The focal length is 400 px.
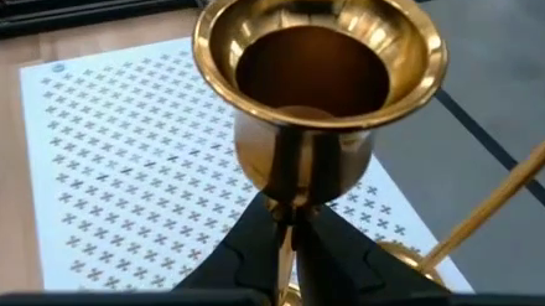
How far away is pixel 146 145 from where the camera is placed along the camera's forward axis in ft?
0.902

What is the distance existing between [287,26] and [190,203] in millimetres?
179

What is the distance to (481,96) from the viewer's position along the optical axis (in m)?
1.848

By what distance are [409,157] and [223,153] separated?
1.404 meters

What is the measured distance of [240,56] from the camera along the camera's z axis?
0.289ft

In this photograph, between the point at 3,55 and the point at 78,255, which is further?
the point at 3,55

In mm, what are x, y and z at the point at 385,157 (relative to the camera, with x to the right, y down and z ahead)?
(428, 18, 1555)

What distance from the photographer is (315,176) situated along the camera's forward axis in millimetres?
82

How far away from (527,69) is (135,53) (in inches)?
86.01

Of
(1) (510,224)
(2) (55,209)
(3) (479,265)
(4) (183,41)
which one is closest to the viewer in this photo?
(2) (55,209)

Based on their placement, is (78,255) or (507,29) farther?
(507,29)

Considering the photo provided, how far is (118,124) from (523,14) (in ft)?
8.782

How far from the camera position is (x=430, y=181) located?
4.945 ft

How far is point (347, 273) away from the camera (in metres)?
0.065

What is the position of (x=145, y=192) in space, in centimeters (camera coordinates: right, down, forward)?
(-8.1, 2.5, 25.2)

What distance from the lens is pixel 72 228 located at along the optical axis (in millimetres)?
232

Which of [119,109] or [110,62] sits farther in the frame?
[110,62]

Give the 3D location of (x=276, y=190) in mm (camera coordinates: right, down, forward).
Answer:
(1, 8, 86)

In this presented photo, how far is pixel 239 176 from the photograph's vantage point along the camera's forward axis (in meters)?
0.269

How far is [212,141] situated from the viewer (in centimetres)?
28.4

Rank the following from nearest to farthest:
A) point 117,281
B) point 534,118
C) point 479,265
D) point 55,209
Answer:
point 117,281 → point 55,209 → point 479,265 → point 534,118

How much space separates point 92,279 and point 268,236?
17.7cm

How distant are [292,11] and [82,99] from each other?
24.9 cm
